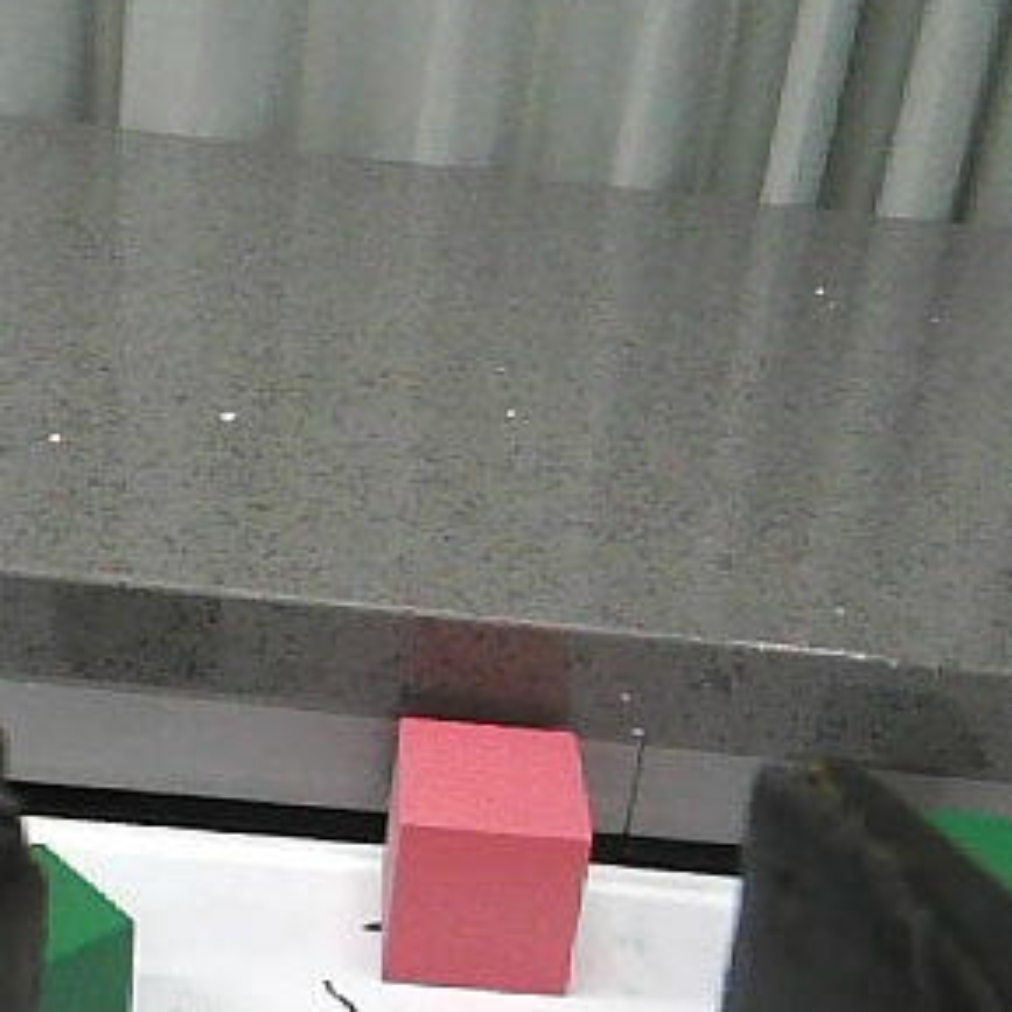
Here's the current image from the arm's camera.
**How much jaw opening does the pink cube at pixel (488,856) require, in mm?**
~62 mm.

